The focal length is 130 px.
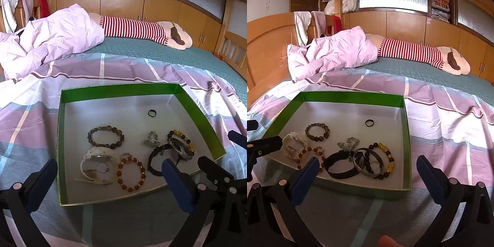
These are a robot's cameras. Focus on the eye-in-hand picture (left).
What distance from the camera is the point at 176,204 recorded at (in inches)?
7.07

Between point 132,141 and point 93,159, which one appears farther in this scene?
point 132,141

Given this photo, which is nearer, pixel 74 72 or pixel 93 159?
pixel 93 159

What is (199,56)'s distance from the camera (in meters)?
0.815

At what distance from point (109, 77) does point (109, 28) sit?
1.971 feet

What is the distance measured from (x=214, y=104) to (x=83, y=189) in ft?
1.555

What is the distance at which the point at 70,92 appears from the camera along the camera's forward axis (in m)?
0.228

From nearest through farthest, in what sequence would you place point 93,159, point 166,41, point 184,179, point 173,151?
point 184,179 < point 93,159 < point 173,151 < point 166,41

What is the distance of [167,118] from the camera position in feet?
1.000

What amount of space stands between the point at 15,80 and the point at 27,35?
0.226 meters

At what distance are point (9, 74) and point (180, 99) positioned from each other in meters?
0.552

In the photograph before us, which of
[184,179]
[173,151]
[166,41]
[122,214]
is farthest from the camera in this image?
[166,41]

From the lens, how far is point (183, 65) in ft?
1.913

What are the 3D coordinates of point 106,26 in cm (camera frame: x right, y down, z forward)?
(-9.3, -66.9, 69.7)

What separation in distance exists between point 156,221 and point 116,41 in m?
0.880

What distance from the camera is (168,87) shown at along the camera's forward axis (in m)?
0.291

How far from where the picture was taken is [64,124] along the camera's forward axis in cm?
20.8

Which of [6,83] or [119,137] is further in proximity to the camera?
[6,83]

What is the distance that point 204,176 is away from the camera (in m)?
0.218

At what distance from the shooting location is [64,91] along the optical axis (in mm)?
221

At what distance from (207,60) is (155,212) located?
1.117 m

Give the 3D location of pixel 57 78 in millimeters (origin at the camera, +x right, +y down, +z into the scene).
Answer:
(-211, -148, 357)

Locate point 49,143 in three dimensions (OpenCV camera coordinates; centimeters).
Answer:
(-13.9, 3.9, 21.3)
